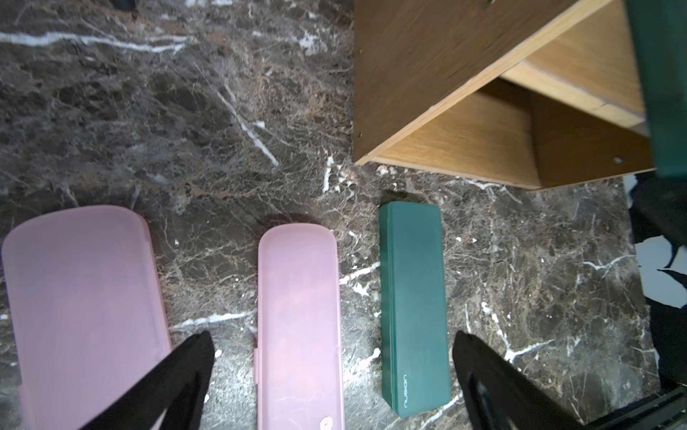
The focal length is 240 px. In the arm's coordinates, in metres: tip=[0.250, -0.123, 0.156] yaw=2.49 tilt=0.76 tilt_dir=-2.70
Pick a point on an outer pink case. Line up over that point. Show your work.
Outer pink case: pixel (297, 359)
Going straight down, the gripper lands at: (280, 298)
Gap right in the picture ≈ 0.016 m
Gap up in the picture ≈ -0.048 m
Picture right, in the arm's axes = (cos(yaw), sin(yaw)) = (cos(2.49), sin(2.49)) = (-0.795, 0.606)
Picture up, in the arm's axes = (-sin(yaw), cos(yaw)) = (-0.606, -0.795)
Move = gap right × picture right + gap up × picture up = 0.016 × (-0.795, 0.606) + (-0.048) × (-0.606, -0.795) = (0.016, 0.048) m
New position = tip + move = (0.250, -0.123) + (0.016, 0.048) = (0.266, -0.075) m
Distance to move = √(0.016² + 0.048²) = 0.051 m
Lined up before moving (within 0.02 m)? 0.051 ≥ 0.02, so no
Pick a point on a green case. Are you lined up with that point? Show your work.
Green case: pixel (416, 377)
Going straight down, the gripper lands at: (280, 298)
Gap right in the picture ≈ 0.133 m
Gap up in the picture ≈ -0.077 m
Picture right, in the arm's axes = (cos(yaw), sin(yaw)) = (cos(2.49), sin(2.49)) = (-0.795, 0.606)
Picture up, in the arm's axes = (-sin(yaw), cos(yaw)) = (-0.606, -0.795)
Move = gap right × picture right + gap up × picture up = 0.133 × (-0.795, 0.606) + (-0.077) × (-0.606, -0.795) = (-0.059, 0.142) m
New position = tip + move = (0.250, -0.123) + (-0.059, 0.142) = (0.191, 0.019) m
Distance to move = √((-0.059)² + 0.142²) = 0.154 m
Lined up (within 0.02 m)? 0.154 ≥ 0.02, so no
